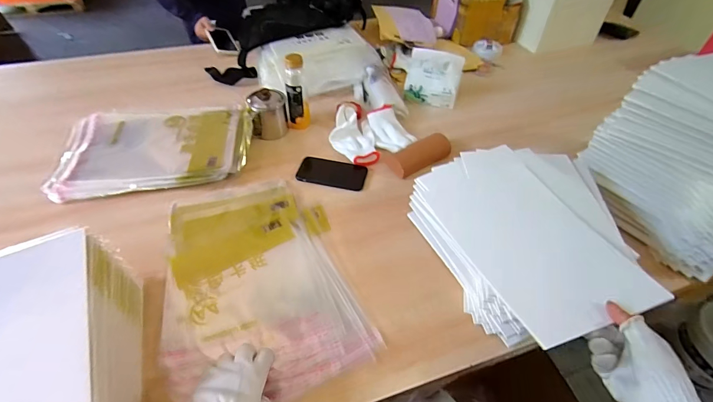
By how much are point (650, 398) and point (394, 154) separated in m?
0.575

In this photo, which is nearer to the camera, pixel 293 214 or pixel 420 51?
pixel 293 214

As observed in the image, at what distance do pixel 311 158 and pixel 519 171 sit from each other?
1.400 ft

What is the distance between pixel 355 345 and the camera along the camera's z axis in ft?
1.739

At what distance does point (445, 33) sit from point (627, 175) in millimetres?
761

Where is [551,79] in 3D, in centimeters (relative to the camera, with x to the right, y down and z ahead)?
(55.4, -34.5, 100.6)

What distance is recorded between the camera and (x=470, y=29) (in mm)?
1122

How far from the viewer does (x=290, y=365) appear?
1.671 ft

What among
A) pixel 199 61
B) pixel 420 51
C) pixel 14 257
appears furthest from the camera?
pixel 199 61

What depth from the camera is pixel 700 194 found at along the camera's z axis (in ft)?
1.855

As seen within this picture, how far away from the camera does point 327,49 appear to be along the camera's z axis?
0.952m

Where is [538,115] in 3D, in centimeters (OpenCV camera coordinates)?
(46.0, -21.5, 89.2)

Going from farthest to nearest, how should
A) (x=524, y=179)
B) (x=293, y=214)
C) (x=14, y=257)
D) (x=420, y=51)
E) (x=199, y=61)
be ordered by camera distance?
1. (x=199, y=61)
2. (x=420, y=51)
3. (x=293, y=214)
4. (x=524, y=179)
5. (x=14, y=257)

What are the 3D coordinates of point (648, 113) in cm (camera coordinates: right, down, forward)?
(48.5, -14.5, 58.7)

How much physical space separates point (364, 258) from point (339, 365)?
0.606ft

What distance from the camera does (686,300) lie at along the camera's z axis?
3.915 feet

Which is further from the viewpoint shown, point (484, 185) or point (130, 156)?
point (130, 156)

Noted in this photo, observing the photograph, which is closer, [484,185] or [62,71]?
[484,185]

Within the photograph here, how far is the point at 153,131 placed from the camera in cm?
80.7

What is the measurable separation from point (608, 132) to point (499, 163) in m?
0.202

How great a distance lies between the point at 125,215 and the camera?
27.96 inches

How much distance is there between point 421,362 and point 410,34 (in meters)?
0.956

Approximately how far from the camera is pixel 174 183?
2.395 ft
